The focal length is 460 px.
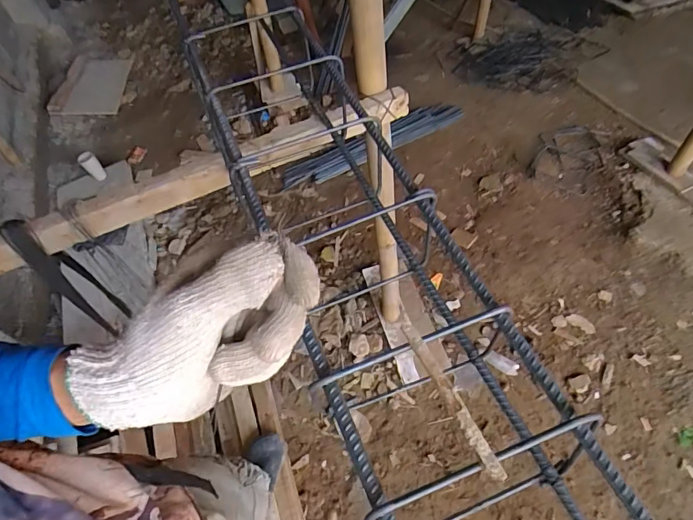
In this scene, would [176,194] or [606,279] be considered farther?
[606,279]

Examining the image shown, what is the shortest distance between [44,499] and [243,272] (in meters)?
0.24

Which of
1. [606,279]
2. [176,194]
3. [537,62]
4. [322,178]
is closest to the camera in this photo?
[176,194]

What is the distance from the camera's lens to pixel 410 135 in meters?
2.13

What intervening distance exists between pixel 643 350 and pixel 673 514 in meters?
0.47

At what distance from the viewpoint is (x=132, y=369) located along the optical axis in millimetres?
256

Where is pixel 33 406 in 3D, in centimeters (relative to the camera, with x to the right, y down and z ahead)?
(-20.0, 9.4, 29.2)

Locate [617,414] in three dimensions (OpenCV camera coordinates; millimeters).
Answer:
(811, 463, 1371)

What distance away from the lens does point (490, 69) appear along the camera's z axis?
2367mm

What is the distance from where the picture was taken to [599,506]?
49.23 inches

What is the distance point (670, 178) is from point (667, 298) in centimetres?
51.9

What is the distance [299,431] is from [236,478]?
0.74m

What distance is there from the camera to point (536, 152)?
1.92 meters

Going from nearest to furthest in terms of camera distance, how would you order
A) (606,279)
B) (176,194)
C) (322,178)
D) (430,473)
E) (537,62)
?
(176,194), (430,473), (606,279), (322,178), (537,62)

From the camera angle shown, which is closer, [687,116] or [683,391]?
[683,391]

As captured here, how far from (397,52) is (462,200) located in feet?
3.77

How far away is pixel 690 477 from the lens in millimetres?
1252

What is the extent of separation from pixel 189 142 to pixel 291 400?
1597 millimetres

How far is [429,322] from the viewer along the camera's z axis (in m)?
1.62

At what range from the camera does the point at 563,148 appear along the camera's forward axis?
6.330 feet

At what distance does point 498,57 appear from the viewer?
2.41 m

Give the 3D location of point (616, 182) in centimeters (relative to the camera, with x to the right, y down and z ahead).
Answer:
(108.4, -31.2, 183.8)

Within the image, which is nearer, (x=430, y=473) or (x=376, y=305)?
(x=430, y=473)
